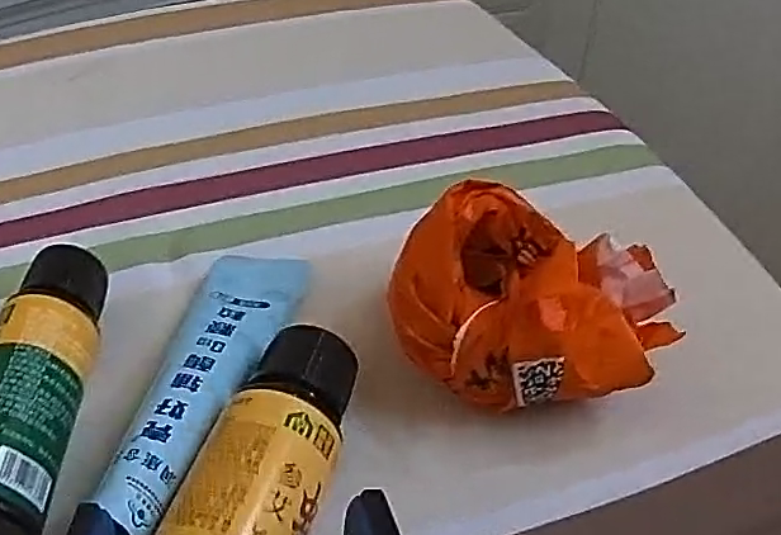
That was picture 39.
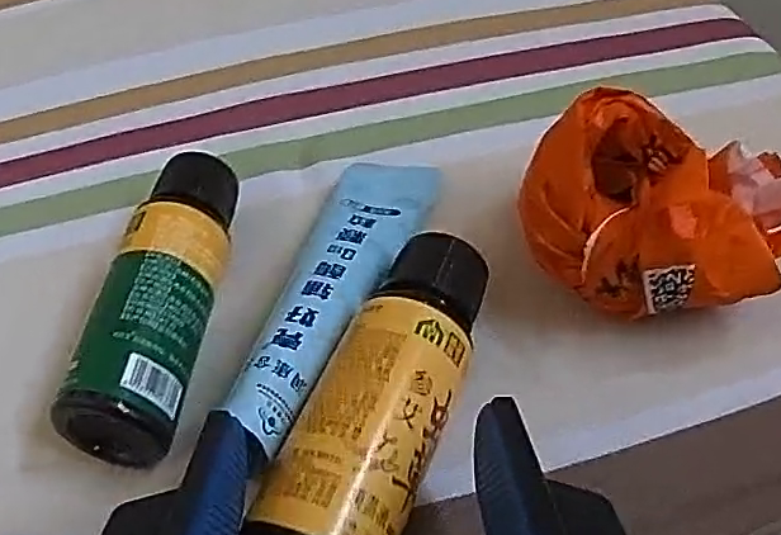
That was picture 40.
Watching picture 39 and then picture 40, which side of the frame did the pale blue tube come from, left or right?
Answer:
Left.
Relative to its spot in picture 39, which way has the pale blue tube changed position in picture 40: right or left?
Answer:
Right.
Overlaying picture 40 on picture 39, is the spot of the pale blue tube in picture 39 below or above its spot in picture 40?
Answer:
Below.
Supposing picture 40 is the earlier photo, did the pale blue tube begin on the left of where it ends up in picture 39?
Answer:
No.
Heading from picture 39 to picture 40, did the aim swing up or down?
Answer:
Down.
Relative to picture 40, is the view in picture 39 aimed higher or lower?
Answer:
Higher.
